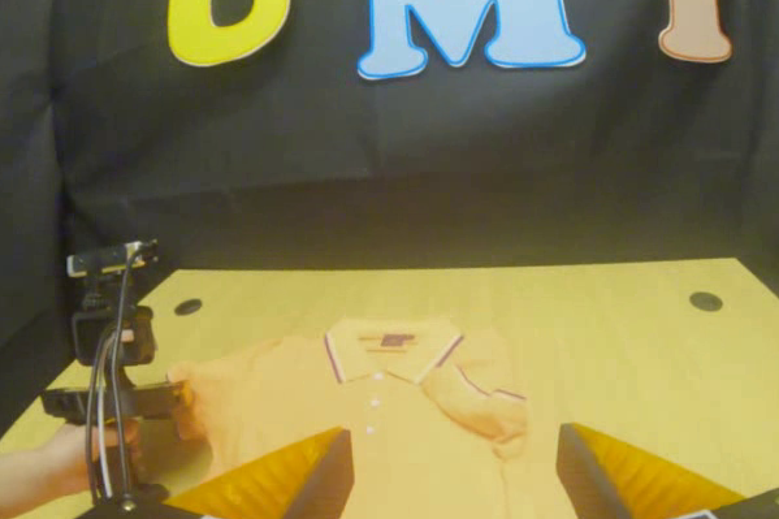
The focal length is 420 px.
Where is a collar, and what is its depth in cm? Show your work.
Pixel: (377, 346)
Edges: (328, 352), (453, 350)
Span in the image = sqrt((453 - 328)^2 + (352 - 350)^2) = 125 px
Real span ≈ 15.4 cm
Depth = focal length * real span / span in the image = 420 * 15.4 / 125 = 51.7 cm
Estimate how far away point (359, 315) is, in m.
0.574
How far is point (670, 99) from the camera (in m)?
0.553
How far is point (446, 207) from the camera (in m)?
0.667
